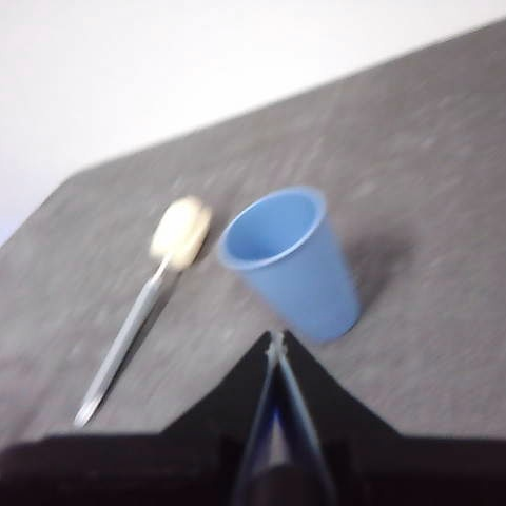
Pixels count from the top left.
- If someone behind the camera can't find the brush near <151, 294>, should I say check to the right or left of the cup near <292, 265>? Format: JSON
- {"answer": "left"}
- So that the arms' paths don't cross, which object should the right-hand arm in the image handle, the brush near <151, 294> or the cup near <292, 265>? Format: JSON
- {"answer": "the cup"}
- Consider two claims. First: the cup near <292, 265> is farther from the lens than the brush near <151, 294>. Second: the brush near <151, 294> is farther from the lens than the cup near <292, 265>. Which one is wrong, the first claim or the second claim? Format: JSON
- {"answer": "the first claim"}
